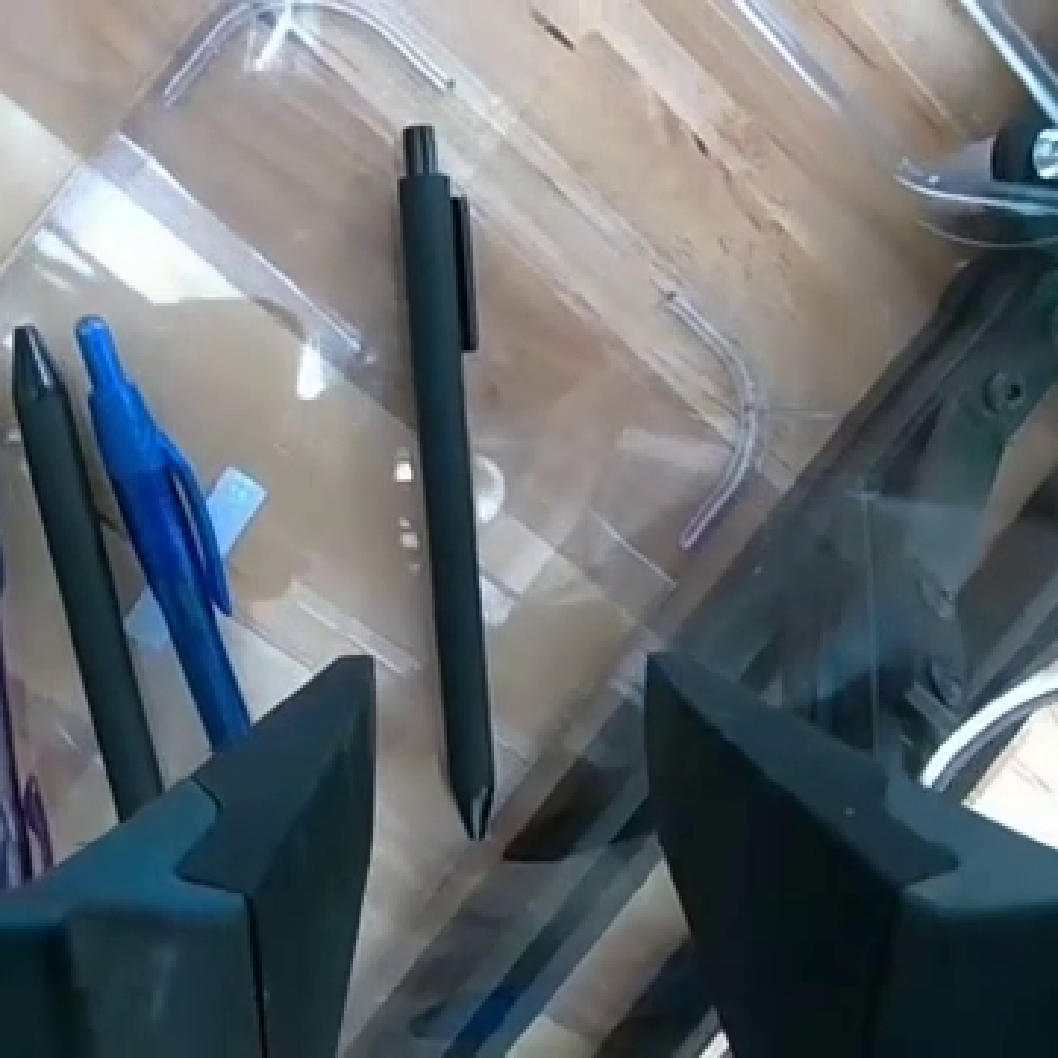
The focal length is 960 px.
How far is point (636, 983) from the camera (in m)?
0.23
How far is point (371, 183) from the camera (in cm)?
19.0
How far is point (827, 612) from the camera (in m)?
0.22
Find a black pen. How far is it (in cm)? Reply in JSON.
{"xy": [445, 468], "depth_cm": 19.5}
